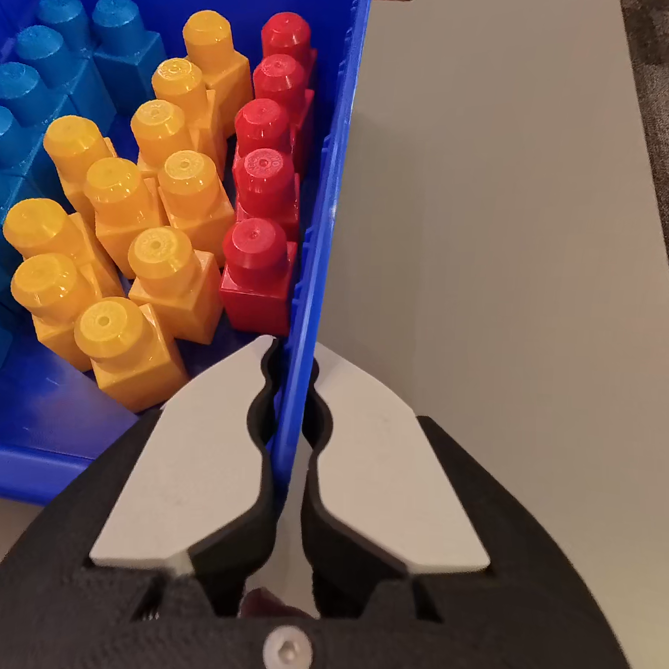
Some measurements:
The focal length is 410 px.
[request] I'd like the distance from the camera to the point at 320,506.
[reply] The distance from the camera to the point at 320,506 is 2.8 inches.
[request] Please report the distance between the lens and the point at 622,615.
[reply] From where the picture was taken, the point at 622,615 is about 6.7 inches away.
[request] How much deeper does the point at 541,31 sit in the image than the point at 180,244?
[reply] Relative to the point at 180,244, the point at 541,31 is further back by 6.9 inches.
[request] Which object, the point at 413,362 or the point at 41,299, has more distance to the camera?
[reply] Seen from the camera, of the point at 413,362 and the point at 41,299 the further one is the point at 413,362.
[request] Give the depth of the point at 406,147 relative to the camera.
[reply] The depth at the point at 406,147 is 11.2 inches.
